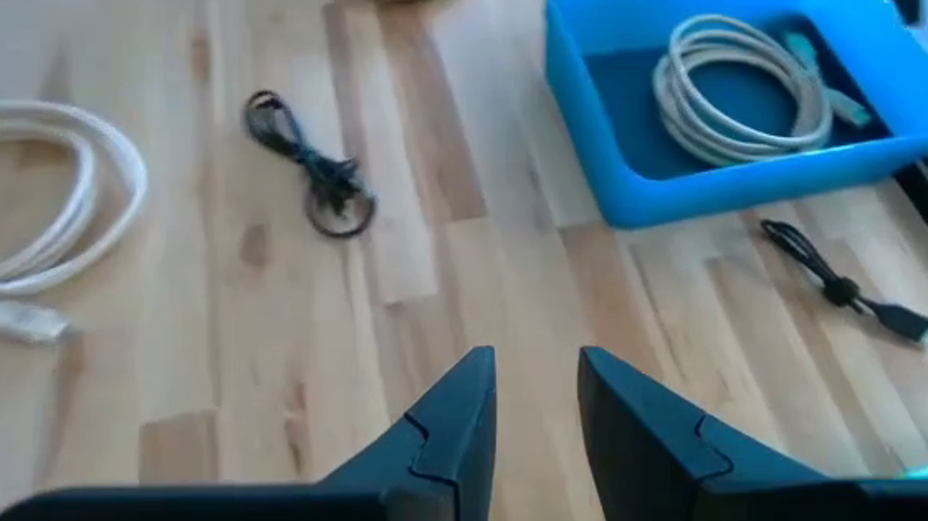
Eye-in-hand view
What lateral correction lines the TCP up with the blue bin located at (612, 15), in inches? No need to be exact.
right 3 inches
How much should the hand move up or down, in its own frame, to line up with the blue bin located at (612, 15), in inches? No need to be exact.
up 4 inches
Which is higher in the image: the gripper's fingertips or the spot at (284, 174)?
the spot at (284, 174)
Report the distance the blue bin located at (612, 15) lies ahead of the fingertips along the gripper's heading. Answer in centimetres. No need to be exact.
about 37 centimetres
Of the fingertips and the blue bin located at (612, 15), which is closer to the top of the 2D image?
the blue bin located at (612, 15)
